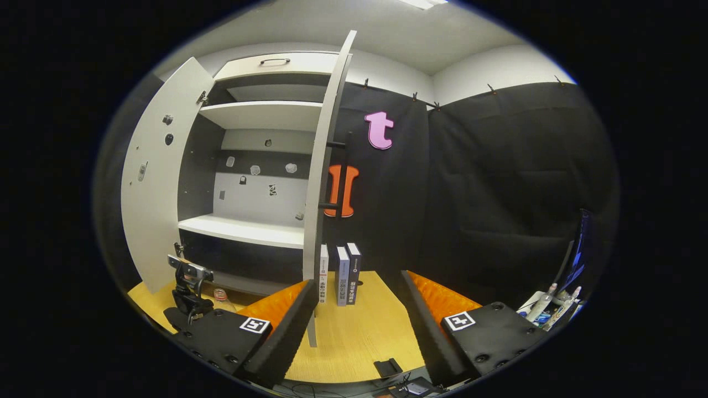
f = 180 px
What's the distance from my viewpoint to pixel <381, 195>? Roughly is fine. 1.06 m
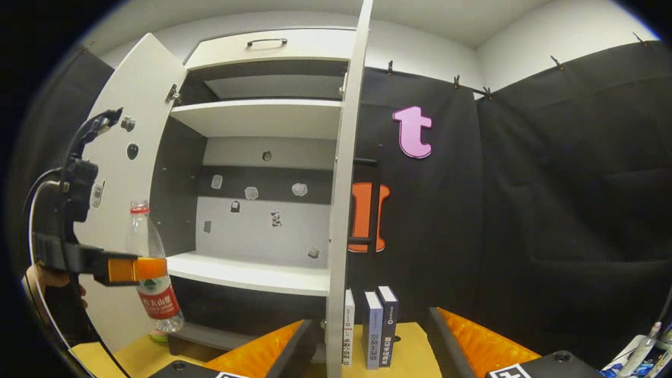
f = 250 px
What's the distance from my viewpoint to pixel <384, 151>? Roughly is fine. 1.06 m
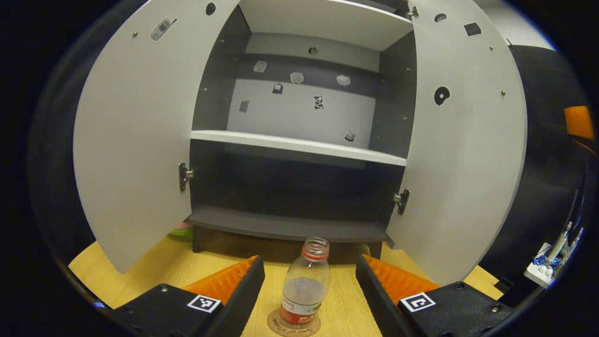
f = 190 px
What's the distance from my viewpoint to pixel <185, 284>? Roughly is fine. 0.26 m
